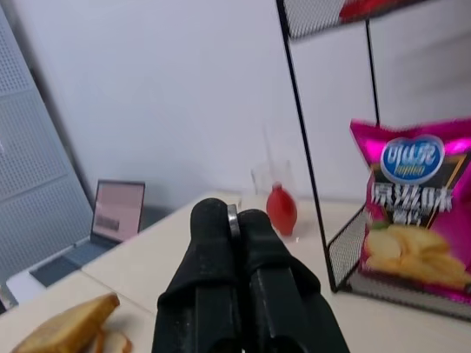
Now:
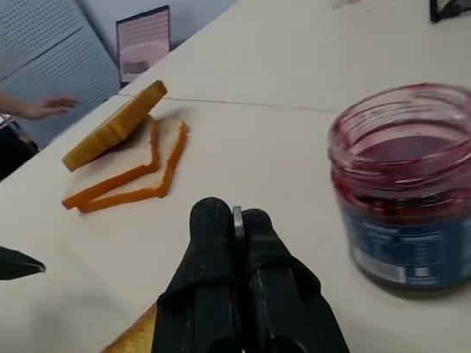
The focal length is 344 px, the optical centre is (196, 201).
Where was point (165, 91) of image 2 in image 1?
[118, 304]
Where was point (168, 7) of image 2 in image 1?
[144, 184]
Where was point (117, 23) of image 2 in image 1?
[99, 181]
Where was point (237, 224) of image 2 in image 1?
on the gripper
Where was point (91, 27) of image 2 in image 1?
[76, 174]
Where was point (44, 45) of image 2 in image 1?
[29, 185]
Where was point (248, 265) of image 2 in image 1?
on the gripper
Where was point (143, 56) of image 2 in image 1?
[116, 215]
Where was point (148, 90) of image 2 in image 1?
[100, 306]
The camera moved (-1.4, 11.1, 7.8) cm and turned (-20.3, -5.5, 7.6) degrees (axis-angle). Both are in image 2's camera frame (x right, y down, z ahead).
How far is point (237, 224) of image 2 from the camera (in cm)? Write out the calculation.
In image 1: it moves with the camera, so can't triangulate
Depth by eye ~ 8.9 cm
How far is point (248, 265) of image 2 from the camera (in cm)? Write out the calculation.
In image 1: it moves with the camera, so can't triangulate
Depth by eye ~ 7.2 cm
